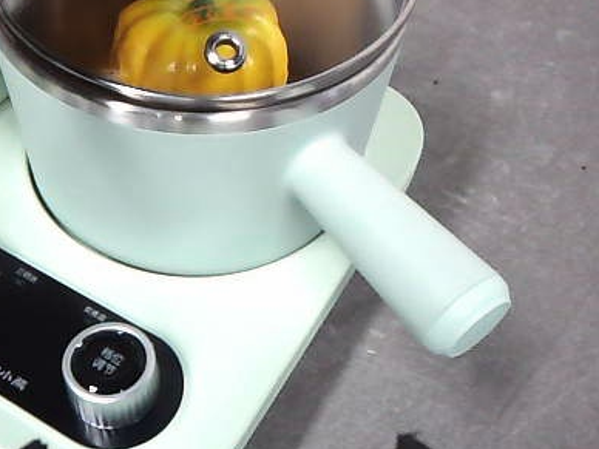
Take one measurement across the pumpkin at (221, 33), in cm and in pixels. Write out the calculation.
Real size ≈ 7.5 cm
Opposite edges: (113, 33), (283, 33)
Size in the image = 283 - 113 = 170 px
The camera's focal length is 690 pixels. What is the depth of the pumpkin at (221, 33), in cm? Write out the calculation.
Distance = focal length * real size / size in the image = 690 * 7.5 / 170 = 30.4 cm
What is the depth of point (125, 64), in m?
0.304
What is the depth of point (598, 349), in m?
0.342
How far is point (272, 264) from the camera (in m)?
0.295
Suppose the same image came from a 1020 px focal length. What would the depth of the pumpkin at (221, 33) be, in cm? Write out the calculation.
Distance = focal length * real size / size in the image = 1020 * 7.5 / 170 = 45.0 cm
